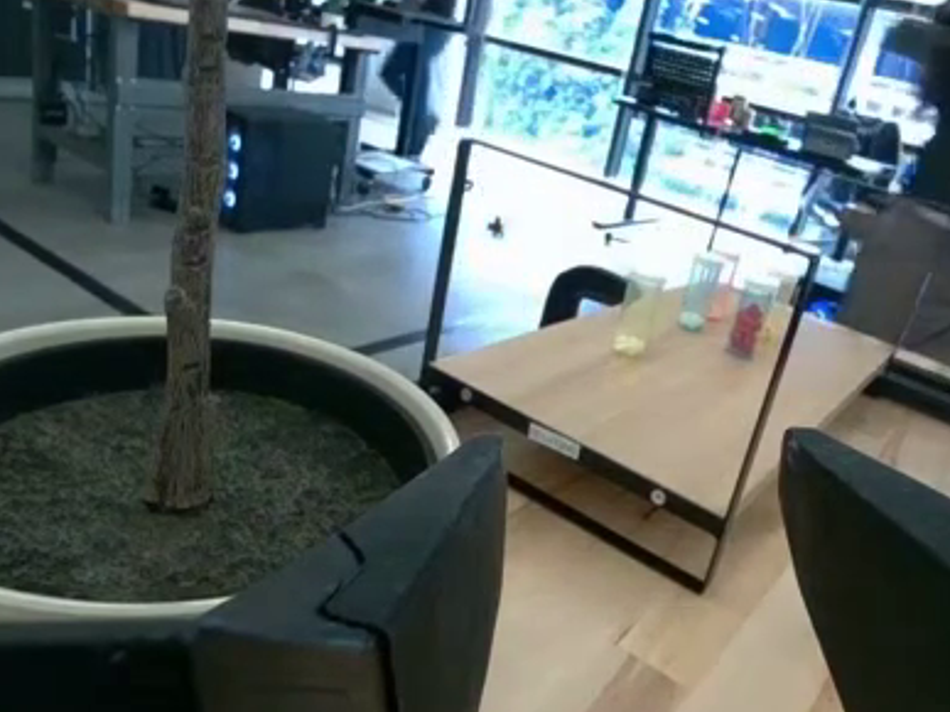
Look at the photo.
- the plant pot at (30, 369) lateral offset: left by 15 cm
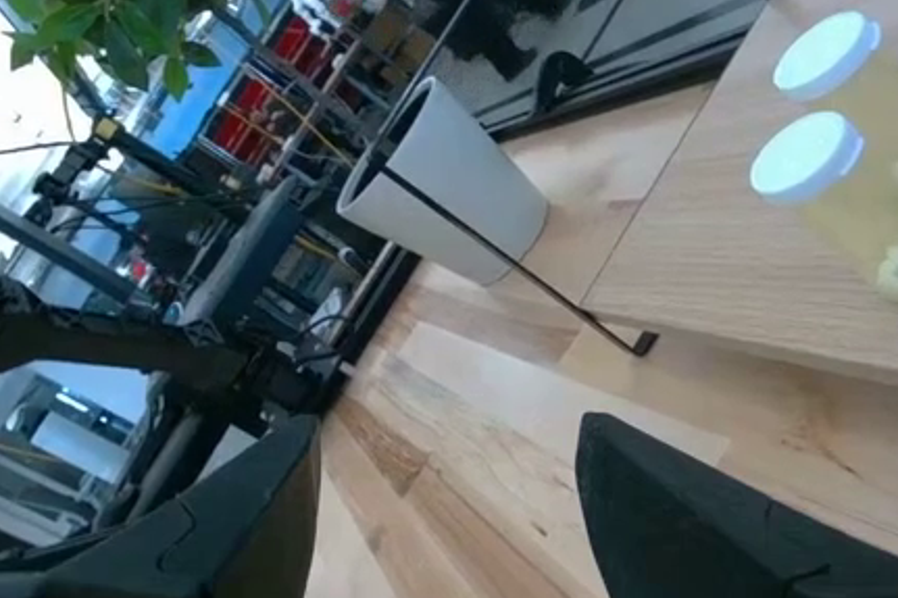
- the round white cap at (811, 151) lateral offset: right by 10 cm
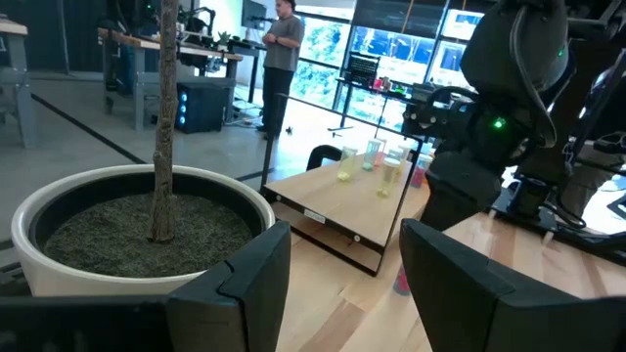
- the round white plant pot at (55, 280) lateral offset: left by 12 cm
